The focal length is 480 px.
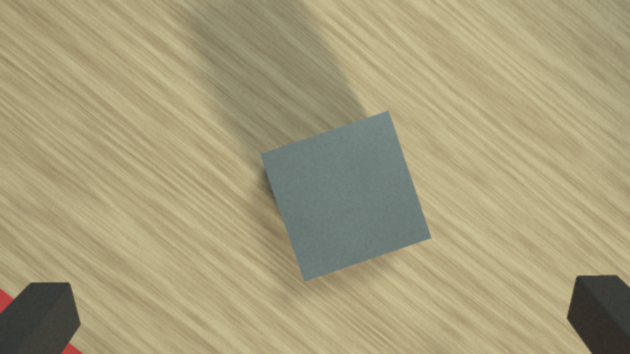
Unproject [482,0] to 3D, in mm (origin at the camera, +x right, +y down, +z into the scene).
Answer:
(62, -66, 179)

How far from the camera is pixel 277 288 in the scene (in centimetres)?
18.1

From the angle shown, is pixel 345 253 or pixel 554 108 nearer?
pixel 345 253

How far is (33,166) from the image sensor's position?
0.179 m

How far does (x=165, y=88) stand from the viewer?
0.587 feet

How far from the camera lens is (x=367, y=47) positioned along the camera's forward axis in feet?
0.588

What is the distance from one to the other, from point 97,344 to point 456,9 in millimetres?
184

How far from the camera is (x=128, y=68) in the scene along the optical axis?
178 millimetres

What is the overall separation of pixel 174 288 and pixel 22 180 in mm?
69

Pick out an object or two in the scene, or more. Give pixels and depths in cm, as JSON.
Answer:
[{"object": "block", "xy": [346, 196], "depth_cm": 14.1}]

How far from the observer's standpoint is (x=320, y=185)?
0.141 meters

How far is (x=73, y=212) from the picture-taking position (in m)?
0.180

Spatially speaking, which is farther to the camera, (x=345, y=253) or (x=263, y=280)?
(x=263, y=280)

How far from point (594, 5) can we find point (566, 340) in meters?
0.127

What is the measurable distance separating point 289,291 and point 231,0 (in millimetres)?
111

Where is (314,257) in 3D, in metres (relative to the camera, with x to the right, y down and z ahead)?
(0.000, 0.024, 0.141)

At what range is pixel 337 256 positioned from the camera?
141mm
